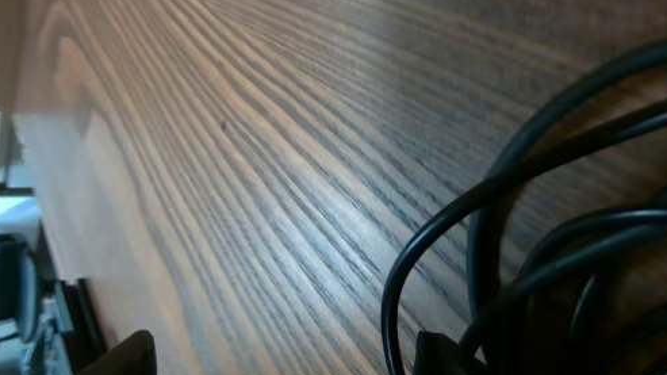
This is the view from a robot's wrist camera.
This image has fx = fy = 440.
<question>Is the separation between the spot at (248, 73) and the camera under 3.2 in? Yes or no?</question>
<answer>No</answer>
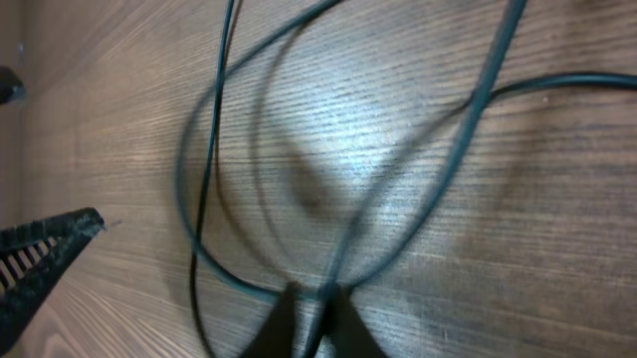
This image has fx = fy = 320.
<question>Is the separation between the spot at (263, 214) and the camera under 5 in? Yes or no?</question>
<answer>No</answer>
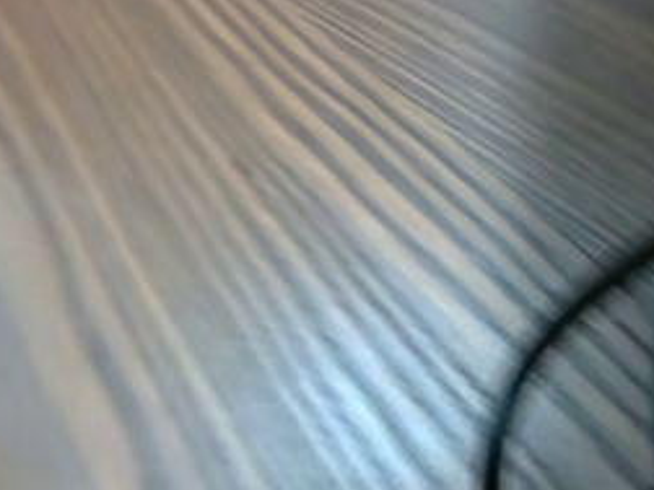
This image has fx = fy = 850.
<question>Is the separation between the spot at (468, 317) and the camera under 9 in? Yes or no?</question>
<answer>Yes</answer>
